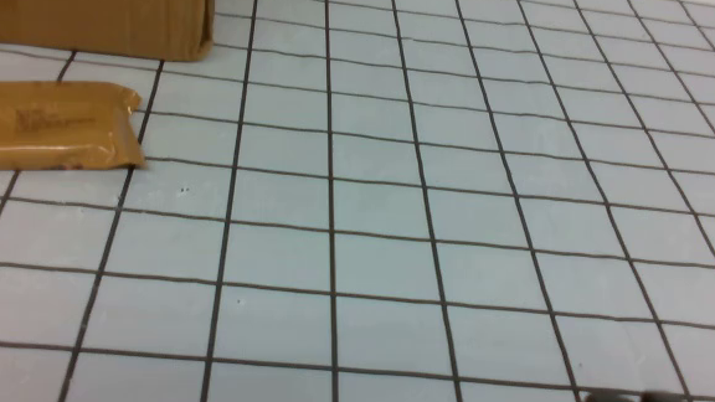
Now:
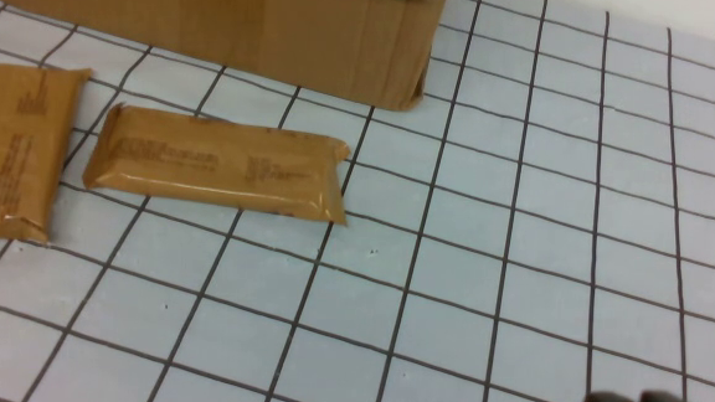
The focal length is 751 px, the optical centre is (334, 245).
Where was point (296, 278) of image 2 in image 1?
[95, 228]
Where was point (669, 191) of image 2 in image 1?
[480, 99]
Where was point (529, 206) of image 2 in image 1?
[346, 128]
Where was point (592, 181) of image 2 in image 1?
[404, 99]
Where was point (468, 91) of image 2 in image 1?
[263, 38]
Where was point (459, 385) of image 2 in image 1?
[303, 300]
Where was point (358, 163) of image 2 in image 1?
[153, 112]
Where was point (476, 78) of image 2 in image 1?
[269, 27]
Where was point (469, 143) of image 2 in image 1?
[273, 81]
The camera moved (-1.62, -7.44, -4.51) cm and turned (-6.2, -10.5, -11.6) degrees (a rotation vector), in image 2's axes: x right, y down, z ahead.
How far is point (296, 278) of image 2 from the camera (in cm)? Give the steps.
In image 1: (95, 228)
Lens distortion: small
Corrected for the turn = (95, 228) rotated by (6.2, 10.5, 11.6) degrees = (253, 116)
Parallax in y = 116 - 278 = -162 px
Pixels from centre = 116 - 245 = -129 px
Depth = (focal length × move down - pixels from centre × move ahead) / parallax = (751 × (-7.44) - (-129) × (-4.51)) / (-162) = (-5587.44 - 581.79) / (-162) = -6169.23 / (-162) = 38.1 cm
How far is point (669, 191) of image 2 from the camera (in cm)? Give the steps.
In image 1: (480, 99)
Lens distortion: small
Corrected for the turn = (480, 99) rotated by (6.2, 10.5, 11.6) degrees = (673, 52)
Parallax in y = 52 - 191 = -139 px
Pixels from centre = 52 - 245 = -193 px
Depth = (focal length × move down - pixels from centre × move ahead) / parallax = (751 × (-7.44) - (-193) × (-4.51)) / (-139) = (-5587.44 - 870.43) / (-139) = -6457.87 / (-139) = 46.5 cm
